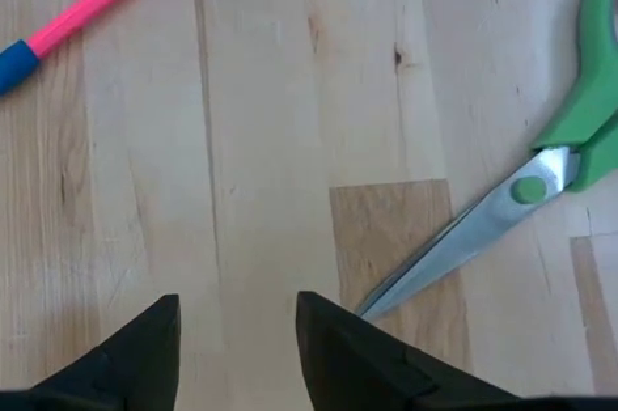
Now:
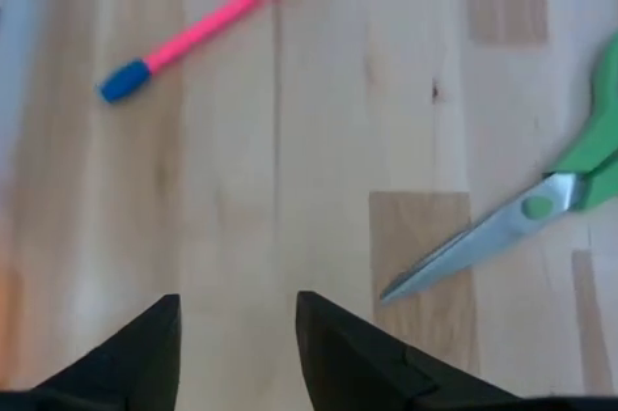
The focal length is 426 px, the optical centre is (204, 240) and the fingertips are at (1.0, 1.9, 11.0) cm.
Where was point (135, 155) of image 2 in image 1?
[28, 165]
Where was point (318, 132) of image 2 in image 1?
[261, 118]
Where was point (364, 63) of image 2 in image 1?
[310, 25]
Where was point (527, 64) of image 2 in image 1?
[500, 19]
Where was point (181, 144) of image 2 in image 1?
[87, 146]
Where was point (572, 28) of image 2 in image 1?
out of view
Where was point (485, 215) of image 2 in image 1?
[468, 203]
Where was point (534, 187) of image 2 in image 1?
[522, 167]
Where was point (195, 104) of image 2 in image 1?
[100, 93]
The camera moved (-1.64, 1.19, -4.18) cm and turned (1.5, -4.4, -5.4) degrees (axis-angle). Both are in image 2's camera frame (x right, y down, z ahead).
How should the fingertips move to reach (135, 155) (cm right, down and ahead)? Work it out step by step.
In image 1: (28, 165)
Lens distortion: small
With the camera's turn undone = (28, 165) rotated by (-1.5, 4.4, 5.4) degrees = (73, 164)
Parallax in x = 73 - 135 = -62 px
Pixels from centre = 73 - 204 = -131 px
Depth = (focal length * move right - pixels from centre * move ahead) / parallax = (426 * (-1.64) - (-131) * (-4.18)) / (-62) = (-698.64 - 547.58) / (-62) = -1246.22 / (-62) = 20.1 cm
Right of the camera = (x - centre x) * depth / focal length = (135 - 204) * 20.1 / 426 = -3.3 cm
Down from the camera = (y - centre y) * depth / focal length = (155 - 240) * 20.1 / 426 = -4.0 cm
Offset = (right, down, depth) - fingertips = (-3.3, -4.0, 20.1) - (1.0, 1.9, 11.0) = (-4.3, -5.9, 9.1) cm
If I closed now, would that point be between the fingertips? no
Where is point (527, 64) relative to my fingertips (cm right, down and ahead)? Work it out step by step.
In image 1: (500, 19)
Lens distortion: small
With the camera's turn undone = (500, 19) rotated by (-1.5, 4.4, 5.4) degrees = (568, 52)
Parallax in x = 568 - 527 = 41 px
Pixels from centre = 568 - 204 = 364 px
Depth = (focal length * move right - pixels from centre * move ahead) / parallax = (426 * (-1.64) - 364 * (-4.18)) / 41 = (-698.64 - (-1521.52)) / 41 = 822.88 / 41 = 20.1 cm
Right of the camera ~ 15.5 cm
Down from the camera ~ -8.4 cm
Offset = (right, down, depth) - fingertips = (15.5, -8.4, 20.1) - (1.0, 1.9, 11.0) = (14.5, -10.3, 9.1) cm
If I closed now, would that point be between the fingertips? no
